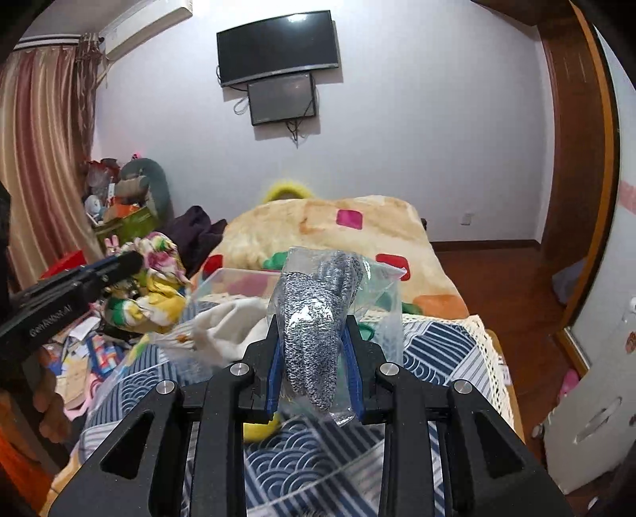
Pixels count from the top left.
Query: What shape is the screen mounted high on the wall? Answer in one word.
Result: Rectangular
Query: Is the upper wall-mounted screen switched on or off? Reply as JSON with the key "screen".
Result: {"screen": "off"}
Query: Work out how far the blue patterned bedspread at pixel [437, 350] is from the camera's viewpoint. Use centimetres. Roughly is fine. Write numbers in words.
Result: Twenty-five centimetres.
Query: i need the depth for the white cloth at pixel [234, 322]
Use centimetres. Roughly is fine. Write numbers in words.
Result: Twenty-three centimetres.
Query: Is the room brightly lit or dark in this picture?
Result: The room is brightly lit.
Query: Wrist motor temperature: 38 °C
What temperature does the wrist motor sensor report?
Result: 38 °C
